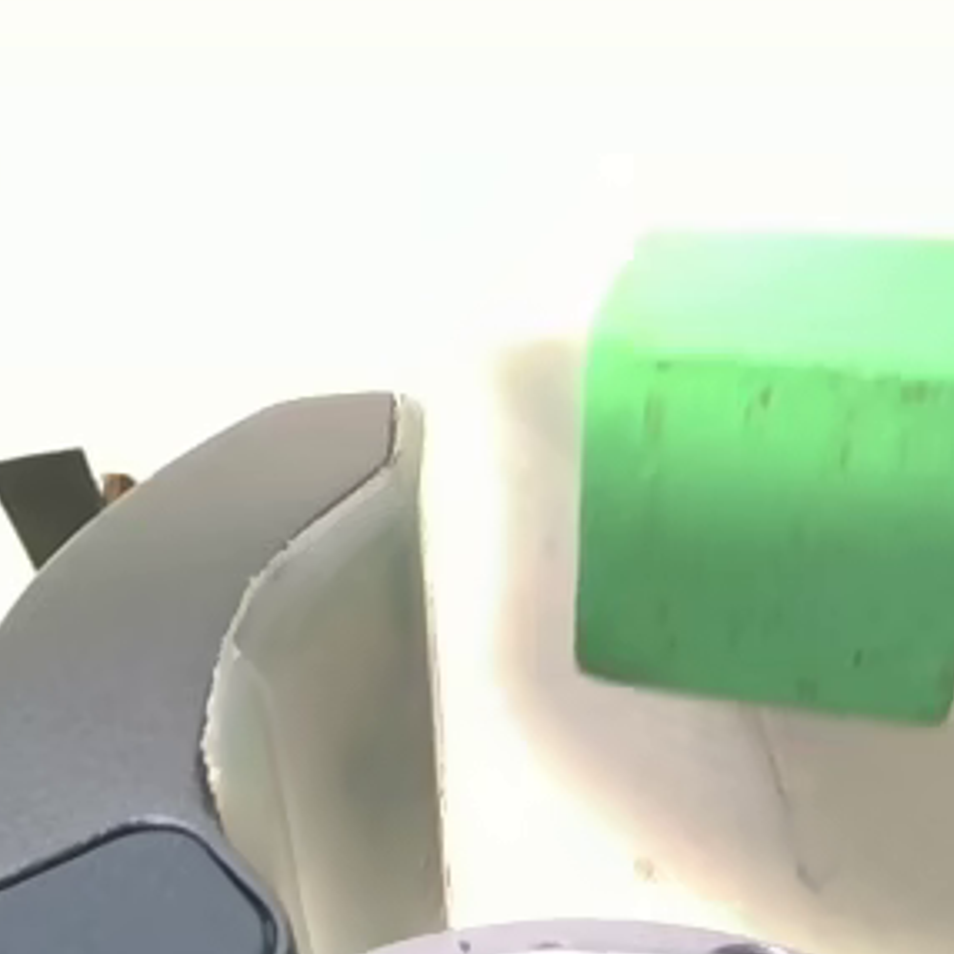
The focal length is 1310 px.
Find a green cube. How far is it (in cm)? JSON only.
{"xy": [795, 395], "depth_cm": 12.0}
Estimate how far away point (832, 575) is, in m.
0.128
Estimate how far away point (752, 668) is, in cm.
13.6
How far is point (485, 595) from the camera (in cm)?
19.2
